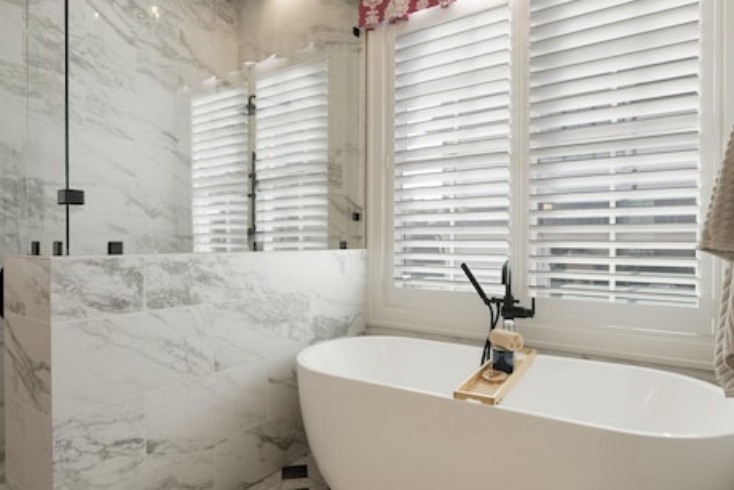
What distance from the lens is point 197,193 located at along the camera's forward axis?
7.54 feet

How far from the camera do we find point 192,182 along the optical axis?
230 cm

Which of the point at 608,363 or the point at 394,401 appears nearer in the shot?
the point at 394,401

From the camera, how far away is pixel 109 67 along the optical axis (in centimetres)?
204

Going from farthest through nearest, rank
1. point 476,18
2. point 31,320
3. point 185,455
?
point 476,18
point 185,455
point 31,320

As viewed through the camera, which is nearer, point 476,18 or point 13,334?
point 13,334

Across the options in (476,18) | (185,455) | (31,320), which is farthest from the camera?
(476,18)

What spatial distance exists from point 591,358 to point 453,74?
1507mm

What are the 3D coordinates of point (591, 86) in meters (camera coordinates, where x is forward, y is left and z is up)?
(2.05, -0.96, 0.68)

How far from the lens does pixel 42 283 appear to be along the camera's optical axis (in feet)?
5.02

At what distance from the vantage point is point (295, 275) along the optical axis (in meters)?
2.36

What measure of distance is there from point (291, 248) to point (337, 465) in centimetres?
105

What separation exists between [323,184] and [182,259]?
1024 millimetres

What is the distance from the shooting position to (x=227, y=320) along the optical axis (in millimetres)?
2024

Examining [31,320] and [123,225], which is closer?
[31,320]

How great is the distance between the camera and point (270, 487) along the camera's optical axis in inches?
84.0

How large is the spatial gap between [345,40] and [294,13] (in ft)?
1.07

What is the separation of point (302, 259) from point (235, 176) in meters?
0.55

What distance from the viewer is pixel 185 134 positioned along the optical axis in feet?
7.56

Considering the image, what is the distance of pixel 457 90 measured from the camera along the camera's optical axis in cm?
245

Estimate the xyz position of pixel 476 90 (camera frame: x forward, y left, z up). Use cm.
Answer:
(239, -54, 77)

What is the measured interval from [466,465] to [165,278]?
1239 millimetres

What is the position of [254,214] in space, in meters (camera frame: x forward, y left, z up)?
(2.43, 0.56, 0.15)
